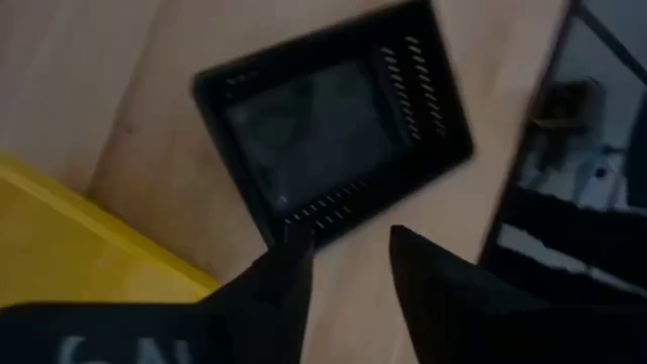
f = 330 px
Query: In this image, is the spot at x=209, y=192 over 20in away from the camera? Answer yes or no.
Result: No.
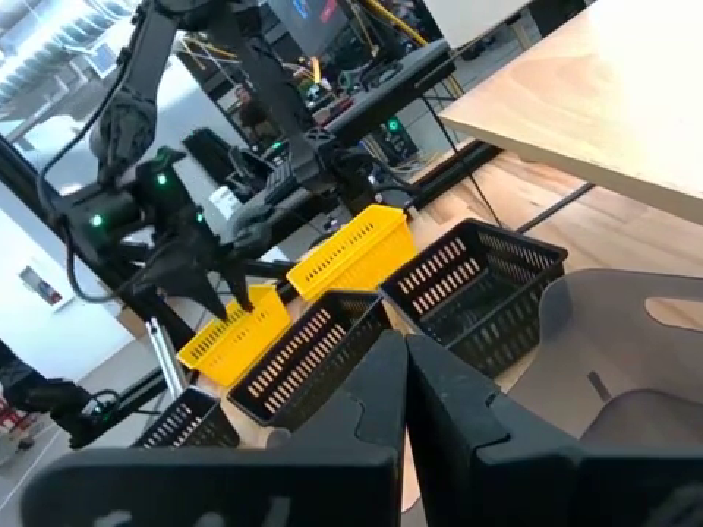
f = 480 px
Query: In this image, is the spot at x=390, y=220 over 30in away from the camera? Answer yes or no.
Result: No.
